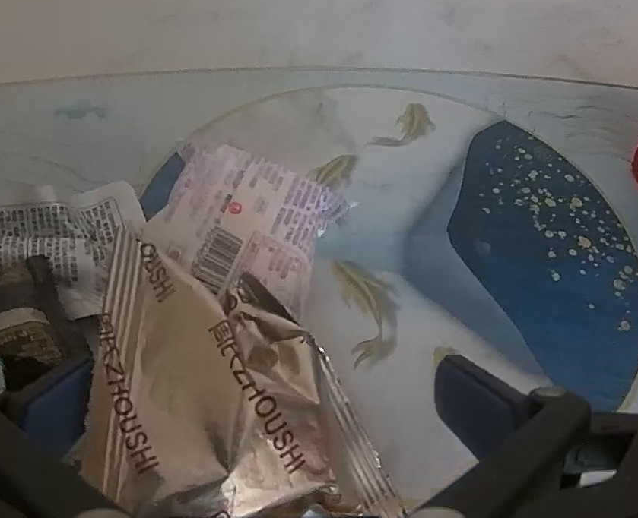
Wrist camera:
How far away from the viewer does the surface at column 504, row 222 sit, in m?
0.261 meters

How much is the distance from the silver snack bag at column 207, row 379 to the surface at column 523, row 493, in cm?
9.2 centimeters

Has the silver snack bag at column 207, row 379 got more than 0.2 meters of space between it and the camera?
no

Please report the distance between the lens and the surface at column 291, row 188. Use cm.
21.0 centimeters

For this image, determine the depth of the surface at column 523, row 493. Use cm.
6.5 centimeters

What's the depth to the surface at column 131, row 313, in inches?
6.0 inches

